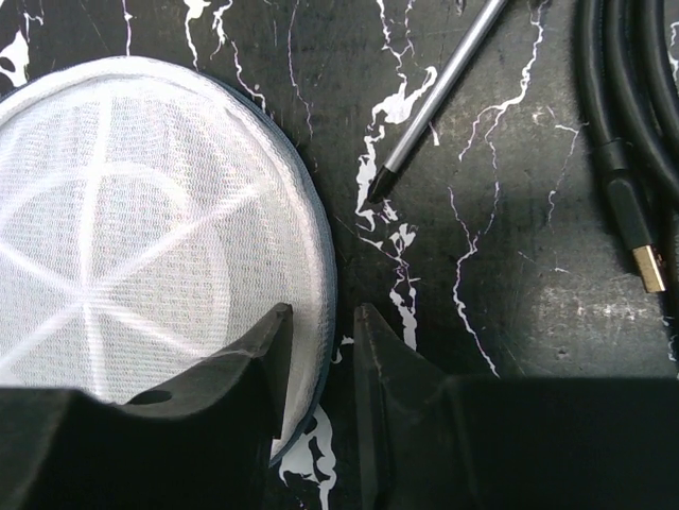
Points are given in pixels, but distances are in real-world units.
Straight-line distance, the spot at 552,123 to the spot at 295,400: twelve centimetres.
Measured from the camera, the spot at 376,294 is fifteen centimetres away.
Seen from the camera, the spot at 31,67 lies at a depth of nineteen centimetres.
The spot at 552,123 is at a depth of thirteen centimetres.
Straight-line distance, the spot at 376,294 to the spot at 559,274: six centimetres.
